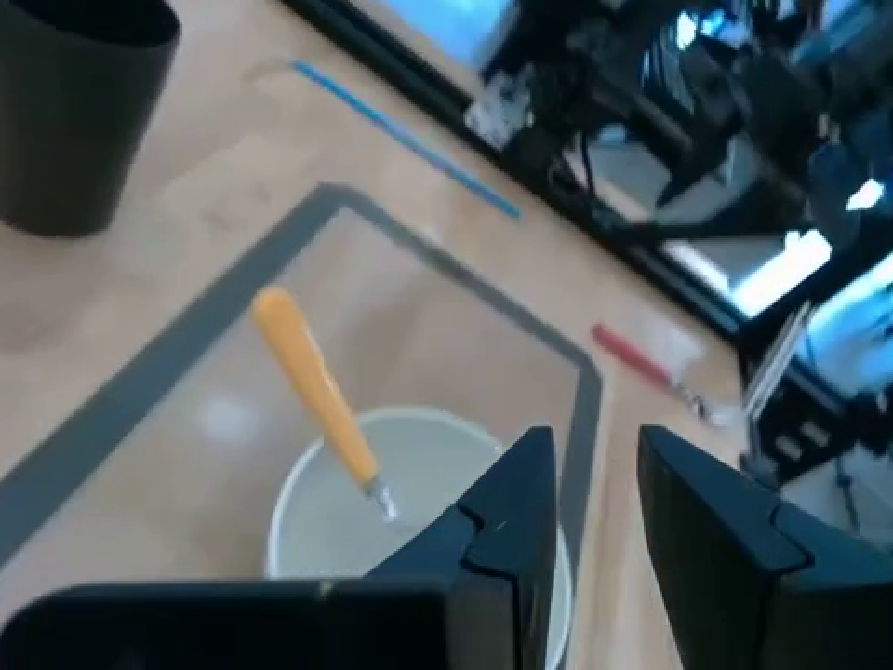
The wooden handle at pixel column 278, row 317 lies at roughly 0.242 m from the camera.
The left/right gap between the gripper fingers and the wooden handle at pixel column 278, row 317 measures 0.115 m to the left.
